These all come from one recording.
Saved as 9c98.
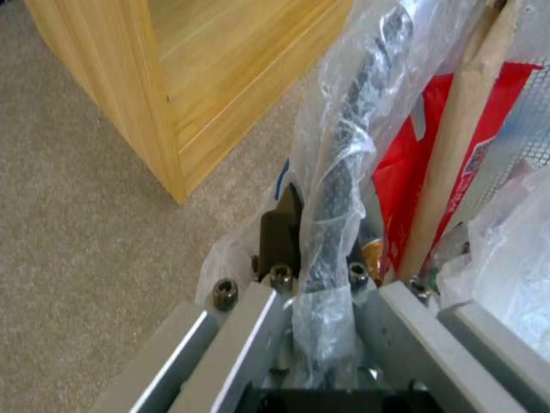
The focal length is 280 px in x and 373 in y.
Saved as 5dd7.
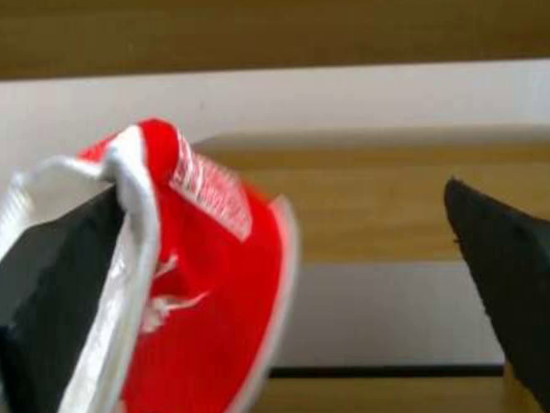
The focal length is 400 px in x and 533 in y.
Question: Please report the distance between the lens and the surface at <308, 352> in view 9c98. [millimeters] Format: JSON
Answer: {"result_mm": 95}

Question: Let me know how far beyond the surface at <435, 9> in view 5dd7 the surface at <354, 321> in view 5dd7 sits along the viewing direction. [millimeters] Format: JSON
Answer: {"result_mm": 324}

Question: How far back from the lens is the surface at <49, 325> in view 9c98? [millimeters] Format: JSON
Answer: {"result_mm": 355}

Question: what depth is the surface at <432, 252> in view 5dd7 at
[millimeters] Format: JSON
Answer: {"result_mm": 410}

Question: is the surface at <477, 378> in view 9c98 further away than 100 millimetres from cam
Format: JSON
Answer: {"result": false}

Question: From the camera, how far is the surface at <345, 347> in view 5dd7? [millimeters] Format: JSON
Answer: {"result_mm": 909}

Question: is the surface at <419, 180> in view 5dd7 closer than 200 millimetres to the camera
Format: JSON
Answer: {"result": false}

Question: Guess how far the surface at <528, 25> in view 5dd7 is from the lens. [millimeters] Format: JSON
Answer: {"result_mm": 595}

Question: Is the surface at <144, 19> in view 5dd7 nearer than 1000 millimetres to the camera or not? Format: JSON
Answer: {"result": true}

